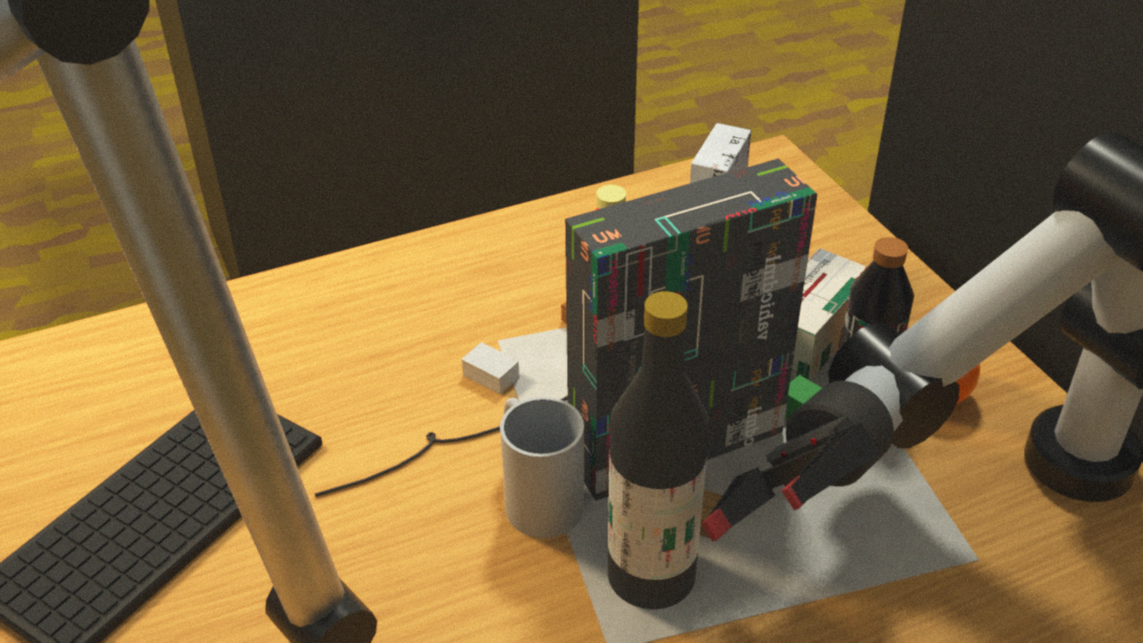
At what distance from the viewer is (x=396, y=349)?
4.248ft

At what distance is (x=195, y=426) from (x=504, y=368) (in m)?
0.303

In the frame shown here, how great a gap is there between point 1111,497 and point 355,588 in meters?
0.680

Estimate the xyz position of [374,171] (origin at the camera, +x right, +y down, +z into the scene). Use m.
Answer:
(-0.396, -0.301, 2.490)

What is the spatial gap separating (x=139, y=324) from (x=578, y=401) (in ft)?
1.732

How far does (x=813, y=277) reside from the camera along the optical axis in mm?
1271

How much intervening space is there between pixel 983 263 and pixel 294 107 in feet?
4.365

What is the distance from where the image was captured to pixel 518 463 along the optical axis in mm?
1047

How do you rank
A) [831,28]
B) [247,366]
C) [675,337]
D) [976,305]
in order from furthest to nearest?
[831,28] → [976,305] → [675,337] → [247,366]

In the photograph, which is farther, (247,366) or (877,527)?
(877,527)

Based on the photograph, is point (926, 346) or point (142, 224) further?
point (926, 346)

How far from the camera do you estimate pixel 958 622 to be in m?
1.030

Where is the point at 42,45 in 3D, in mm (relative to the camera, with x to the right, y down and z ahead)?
(-222, -116, 521)

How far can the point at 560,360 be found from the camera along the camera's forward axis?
1.279m

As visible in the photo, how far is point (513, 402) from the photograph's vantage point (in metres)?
1.102

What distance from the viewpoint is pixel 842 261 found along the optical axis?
1.291 metres

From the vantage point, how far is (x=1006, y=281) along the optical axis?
97.0cm
